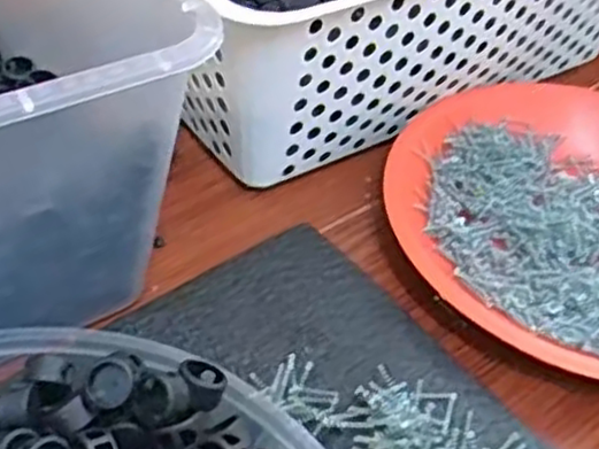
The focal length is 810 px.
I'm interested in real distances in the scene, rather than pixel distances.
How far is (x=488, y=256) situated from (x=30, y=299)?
0.673 feet

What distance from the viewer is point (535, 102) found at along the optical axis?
17.69 inches

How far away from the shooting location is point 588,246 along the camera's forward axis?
383mm

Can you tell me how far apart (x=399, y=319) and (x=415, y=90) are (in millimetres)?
129

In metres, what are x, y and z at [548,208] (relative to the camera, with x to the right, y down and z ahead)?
(0.121, -0.008, 0.396)

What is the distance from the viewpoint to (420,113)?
434 mm

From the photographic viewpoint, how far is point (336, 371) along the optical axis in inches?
13.06

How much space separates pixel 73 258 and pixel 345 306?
0.12 meters

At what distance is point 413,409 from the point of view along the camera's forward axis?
318 mm

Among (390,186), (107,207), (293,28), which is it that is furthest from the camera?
(390,186)

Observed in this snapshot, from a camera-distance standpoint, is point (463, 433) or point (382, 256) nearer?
point (463, 433)

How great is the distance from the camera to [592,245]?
385 mm

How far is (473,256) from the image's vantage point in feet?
1.24

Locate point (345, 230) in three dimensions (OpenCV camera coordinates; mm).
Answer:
(23, 3, 405)

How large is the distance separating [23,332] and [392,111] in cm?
21.9

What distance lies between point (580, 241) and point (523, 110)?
98 mm

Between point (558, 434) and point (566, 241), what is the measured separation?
94mm

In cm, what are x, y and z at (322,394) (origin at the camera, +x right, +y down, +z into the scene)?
(0.9, 6.7, 32.2)

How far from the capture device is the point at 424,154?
0.41m

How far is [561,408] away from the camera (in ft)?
1.10

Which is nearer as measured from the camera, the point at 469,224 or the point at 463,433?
the point at 463,433

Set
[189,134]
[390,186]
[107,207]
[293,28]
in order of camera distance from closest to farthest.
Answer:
1. [107,207]
2. [293,28]
3. [390,186]
4. [189,134]

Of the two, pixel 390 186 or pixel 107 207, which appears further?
pixel 390 186
